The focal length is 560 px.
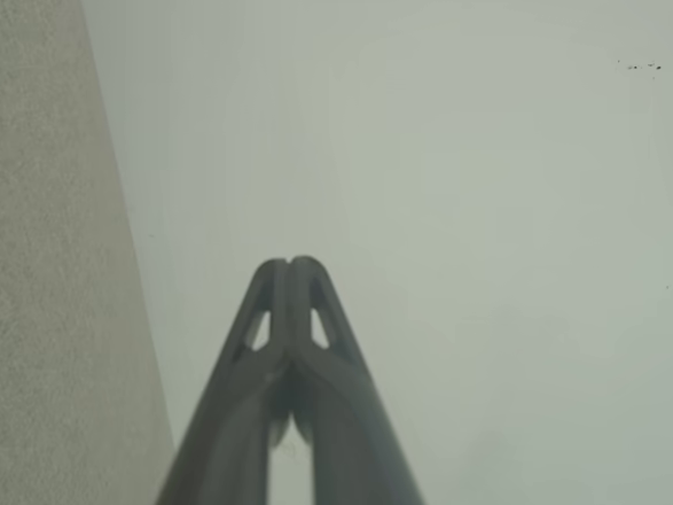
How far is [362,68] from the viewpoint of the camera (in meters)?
0.58

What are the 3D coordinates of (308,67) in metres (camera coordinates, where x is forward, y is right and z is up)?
(0.572, -0.029, 0.192)

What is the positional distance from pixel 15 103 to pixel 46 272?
0.08 meters

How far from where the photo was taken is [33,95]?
25.9 centimetres

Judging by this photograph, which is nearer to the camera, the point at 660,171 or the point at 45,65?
the point at 45,65

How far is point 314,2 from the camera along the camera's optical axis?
53.6cm

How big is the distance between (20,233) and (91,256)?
8.9 cm

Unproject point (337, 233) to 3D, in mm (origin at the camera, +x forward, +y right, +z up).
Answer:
(684, 0, 24)

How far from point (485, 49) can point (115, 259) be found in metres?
0.42

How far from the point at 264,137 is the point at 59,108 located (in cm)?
33.9

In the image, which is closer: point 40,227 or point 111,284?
point 40,227

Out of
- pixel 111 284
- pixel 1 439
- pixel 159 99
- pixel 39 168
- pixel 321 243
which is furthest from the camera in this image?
pixel 321 243

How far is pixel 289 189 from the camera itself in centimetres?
65.4

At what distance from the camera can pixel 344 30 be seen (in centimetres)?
55.3

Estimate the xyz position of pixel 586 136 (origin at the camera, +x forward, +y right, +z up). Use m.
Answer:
(0.608, 0.268, 0.126)

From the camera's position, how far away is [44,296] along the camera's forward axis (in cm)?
27.2

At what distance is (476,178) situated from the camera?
0.64m

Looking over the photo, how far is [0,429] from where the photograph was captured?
22.6 centimetres

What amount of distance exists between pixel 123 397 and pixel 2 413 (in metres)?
0.17

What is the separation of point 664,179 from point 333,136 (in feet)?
1.19

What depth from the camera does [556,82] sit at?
0.59 metres

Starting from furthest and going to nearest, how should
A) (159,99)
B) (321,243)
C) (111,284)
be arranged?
(321,243) > (159,99) > (111,284)

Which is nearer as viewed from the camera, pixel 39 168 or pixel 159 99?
pixel 39 168
